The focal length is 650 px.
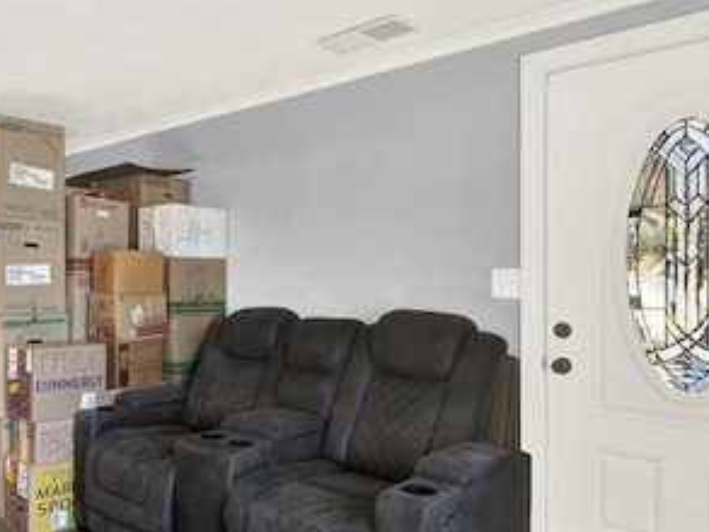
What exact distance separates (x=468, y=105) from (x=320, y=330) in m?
1.21

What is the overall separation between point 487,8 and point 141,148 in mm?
2618

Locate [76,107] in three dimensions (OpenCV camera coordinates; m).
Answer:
(-1.73, -0.99, 3.78)

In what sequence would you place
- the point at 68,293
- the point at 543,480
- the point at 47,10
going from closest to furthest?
1. the point at 47,10
2. the point at 543,480
3. the point at 68,293

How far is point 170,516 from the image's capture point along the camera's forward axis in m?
2.56

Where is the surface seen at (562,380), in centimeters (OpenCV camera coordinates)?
(80, 47, 291)

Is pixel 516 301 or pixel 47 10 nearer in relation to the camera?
pixel 47 10

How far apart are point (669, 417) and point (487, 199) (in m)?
1.07

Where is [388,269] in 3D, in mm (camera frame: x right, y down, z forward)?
(129, 21, 3307)

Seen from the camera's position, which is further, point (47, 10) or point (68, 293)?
point (68, 293)

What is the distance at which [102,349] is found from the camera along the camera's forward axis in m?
3.21

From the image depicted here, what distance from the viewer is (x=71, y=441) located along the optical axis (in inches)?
118

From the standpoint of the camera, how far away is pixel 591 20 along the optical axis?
2.87 metres

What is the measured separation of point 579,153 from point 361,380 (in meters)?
1.27

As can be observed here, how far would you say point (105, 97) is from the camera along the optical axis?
3630 millimetres

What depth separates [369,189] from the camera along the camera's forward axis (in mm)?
3382

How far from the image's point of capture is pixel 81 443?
296cm

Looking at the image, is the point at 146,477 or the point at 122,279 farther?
the point at 122,279

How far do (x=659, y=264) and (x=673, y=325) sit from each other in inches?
9.0

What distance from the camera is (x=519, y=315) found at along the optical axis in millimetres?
2964

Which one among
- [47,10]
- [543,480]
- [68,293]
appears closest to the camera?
[47,10]

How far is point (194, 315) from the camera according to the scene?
3747 millimetres

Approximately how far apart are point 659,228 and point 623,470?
0.93 metres
